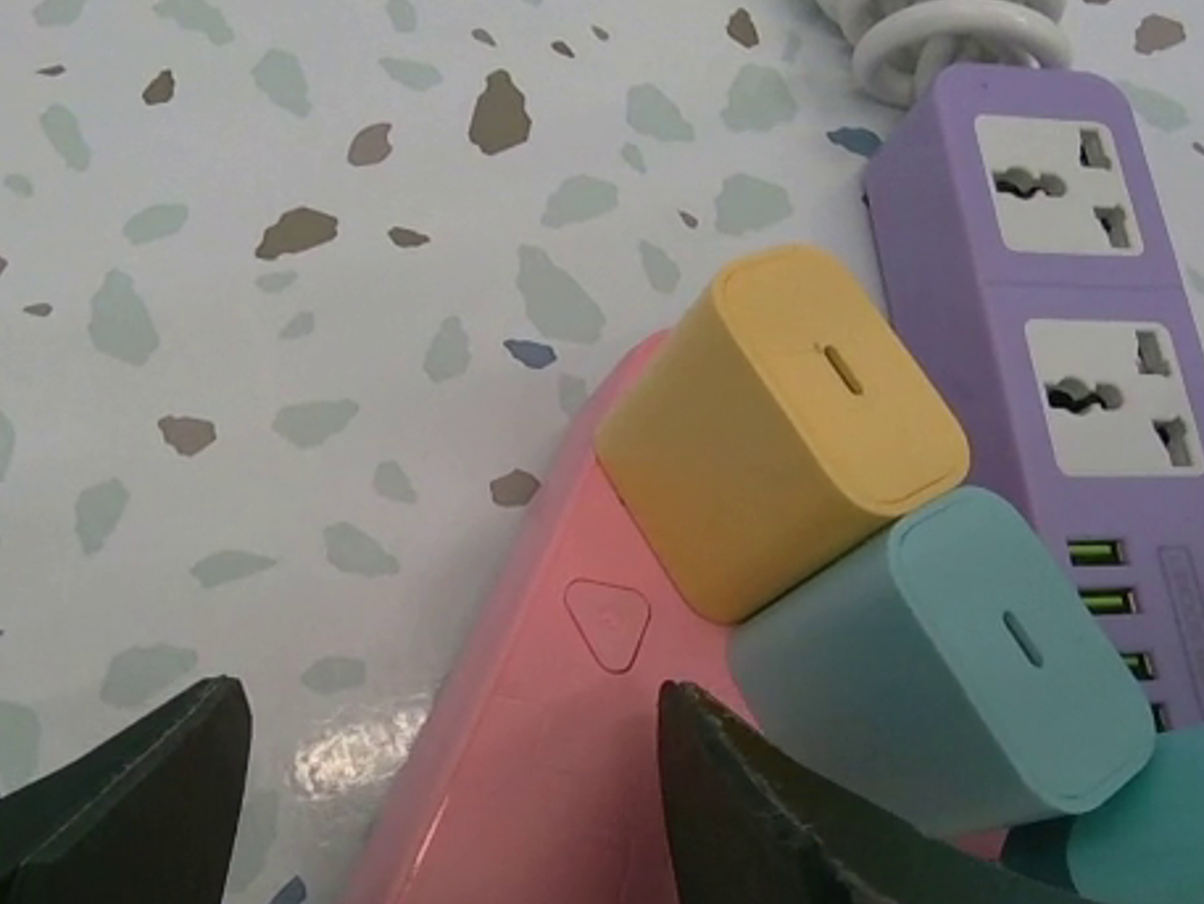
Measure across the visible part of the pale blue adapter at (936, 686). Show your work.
Physical span ≈ 4.0 cm
Opposite edges: (850, 554), (1024, 821)
Span in pixels = √((1024 - 850)² + (821 - 554)²) = 319 px
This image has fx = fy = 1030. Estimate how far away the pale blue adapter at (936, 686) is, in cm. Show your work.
Distance from the camera = focal length × physical span / span in pixels = 1030 × 4.0 / 319 = 12.9 cm
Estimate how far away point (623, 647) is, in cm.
15.9
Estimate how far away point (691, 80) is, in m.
0.254
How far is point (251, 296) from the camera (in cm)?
21.4
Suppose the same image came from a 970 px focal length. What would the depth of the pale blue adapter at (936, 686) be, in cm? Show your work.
Distance from the camera = focal length × physical span / span in pixels = 970 × 4.0 / 319 = 12.2 cm
